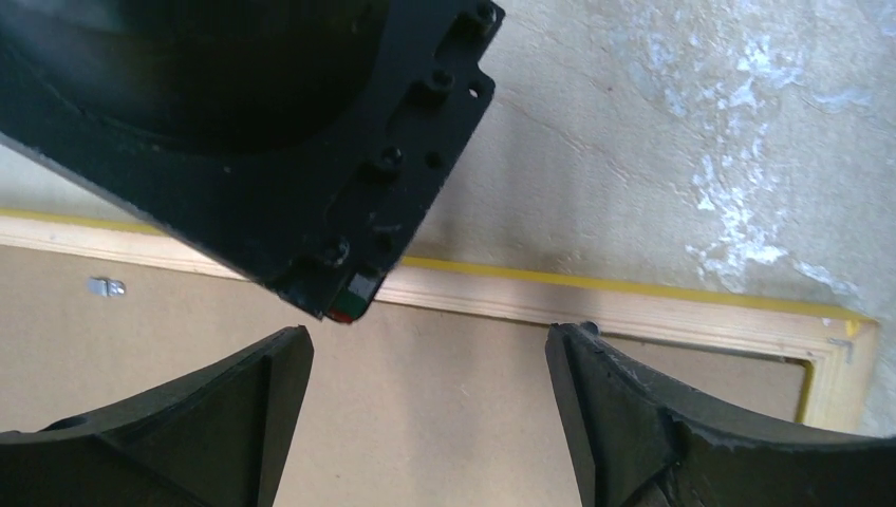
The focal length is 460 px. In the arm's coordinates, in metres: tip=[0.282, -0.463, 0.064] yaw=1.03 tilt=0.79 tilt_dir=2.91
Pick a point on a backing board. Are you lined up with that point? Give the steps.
Backing board: pixel (423, 424)
Where the gripper would land if lowered straight down: (456, 316)
Offset right in the picture ≈ -0.014 m
Offset up in the picture ≈ -0.047 m
Picture right, in the arm's axes = (cos(yaw), sin(yaw)) = (cos(1.03), sin(1.03)) = (0.515, 0.857)
Picture up, in the arm's axes = (-sin(yaw), cos(yaw)) = (-0.857, 0.515)
Move = offset right × picture right + offset up × picture up = -0.014 × (0.515, 0.857) + (-0.047) × (-0.857, 0.515) = (0.033, -0.036) m
Target = tip + move = (0.282, -0.463) + (0.033, -0.036) = (0.315, -0.499) m
Length of the move = √(0.033² + (-0.036)²) = 0.049 m
Lined up (within 0.02 m)? 0.049 ≥ 0.02, so no
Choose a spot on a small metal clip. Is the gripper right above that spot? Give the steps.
Small metal clip: pixel (107, 286)
Where the gripper would land if lowered straight down: (456, 316)
Offset right in the picture ≈ -0.189 m
Offset up in the picture ≈ 0.002 m
Picture right, in the arm's axes = (cos(yaw), sin(yaw)) = (cos(1.03), sin(1.03)) = (0.515, 0.857)
Picture up, in the arm's axes = (-sin(yaw), cos(yaw)) = (-0.857, 0.515)
Move = offset right × picture right + offset up × picture up = -0.189 × (0.515, 0.857) + 0.002 × (-0.857, 0.515) = (-0.099, -0.161) m
Target = tip + move = (0.282, -0.463) + (-0.099, -0.161) = (0.183, -0.624) m
Length of the move = √((-0.099)² + (-0.161)²) = 0.189 m
Lined up (within 0.02 m)? 0.189 ≥ 0.02, so no
